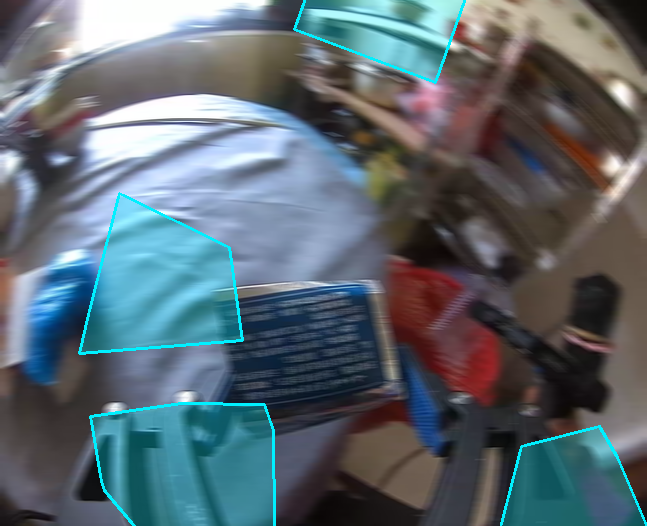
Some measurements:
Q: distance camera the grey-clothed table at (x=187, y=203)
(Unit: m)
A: It's 0.270 metres away.
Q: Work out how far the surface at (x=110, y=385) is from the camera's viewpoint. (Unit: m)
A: I'd say 0.141 metres.
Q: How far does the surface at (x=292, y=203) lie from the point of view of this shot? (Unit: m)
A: Around 0.297 metres.
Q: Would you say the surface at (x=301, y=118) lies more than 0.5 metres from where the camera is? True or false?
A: True
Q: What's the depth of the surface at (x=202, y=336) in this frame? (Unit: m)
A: About 0.189 metres from the camera.
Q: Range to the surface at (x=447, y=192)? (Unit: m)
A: The surface at (x=447, y=192) sits about 0.630 metres away.
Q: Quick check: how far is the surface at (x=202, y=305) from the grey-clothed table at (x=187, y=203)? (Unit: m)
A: My estimate is 0.138 metres.
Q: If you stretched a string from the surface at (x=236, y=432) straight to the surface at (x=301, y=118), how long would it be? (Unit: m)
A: That's roughly 1.125 metres.
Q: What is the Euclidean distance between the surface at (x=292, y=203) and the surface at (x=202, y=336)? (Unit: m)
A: It's about 0.180 metres.
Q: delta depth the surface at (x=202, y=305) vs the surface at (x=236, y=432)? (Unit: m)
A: Close to 0.053 metres.
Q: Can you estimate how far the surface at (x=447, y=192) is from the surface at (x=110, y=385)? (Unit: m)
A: The distance is about 0.768 metres.
